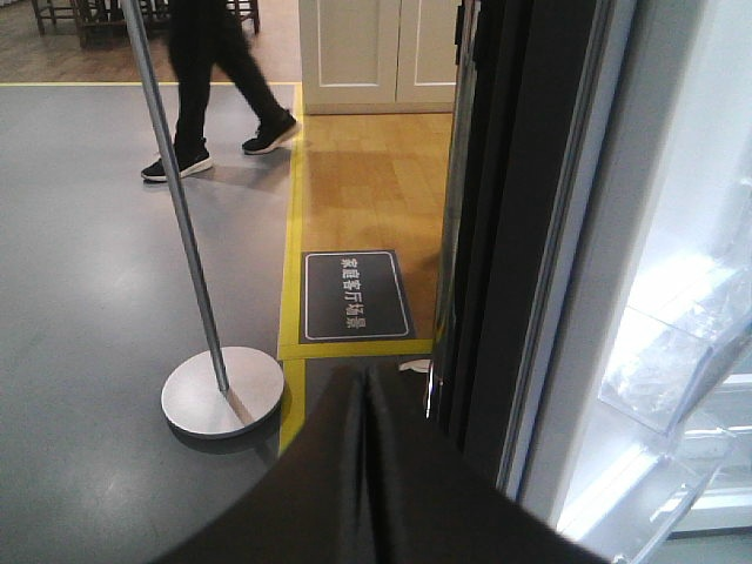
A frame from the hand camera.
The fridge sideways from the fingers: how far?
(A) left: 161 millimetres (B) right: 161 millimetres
B
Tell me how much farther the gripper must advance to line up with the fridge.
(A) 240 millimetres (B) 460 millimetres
A
